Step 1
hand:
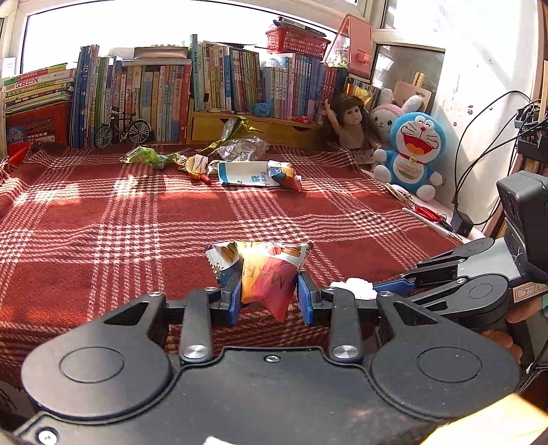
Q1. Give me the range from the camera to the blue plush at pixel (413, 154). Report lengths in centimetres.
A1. 63.9 cm

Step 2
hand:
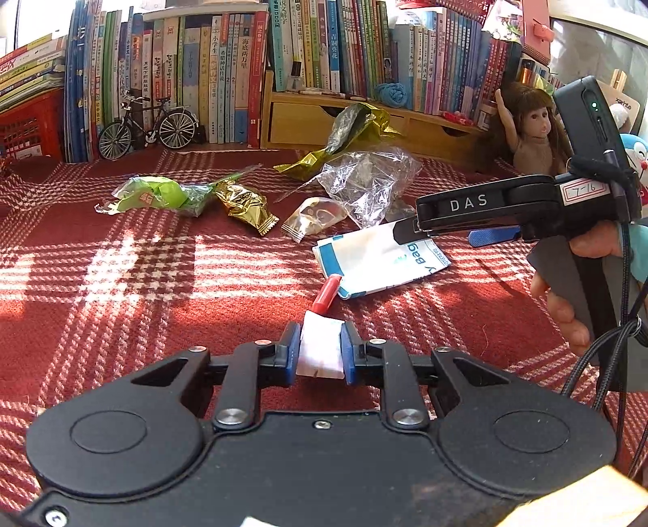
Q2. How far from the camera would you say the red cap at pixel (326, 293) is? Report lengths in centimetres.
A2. 20.6 cm

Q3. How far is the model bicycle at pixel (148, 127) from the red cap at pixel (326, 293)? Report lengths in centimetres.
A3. 42.9 cm

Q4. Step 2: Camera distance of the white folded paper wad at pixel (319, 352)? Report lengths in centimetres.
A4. 14.0 cm

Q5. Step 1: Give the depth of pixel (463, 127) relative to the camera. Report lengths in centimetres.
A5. 56.9 cm

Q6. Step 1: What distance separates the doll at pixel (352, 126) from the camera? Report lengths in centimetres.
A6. 75.9 cm

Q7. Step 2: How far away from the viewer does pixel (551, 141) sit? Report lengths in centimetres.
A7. 43.3 cm

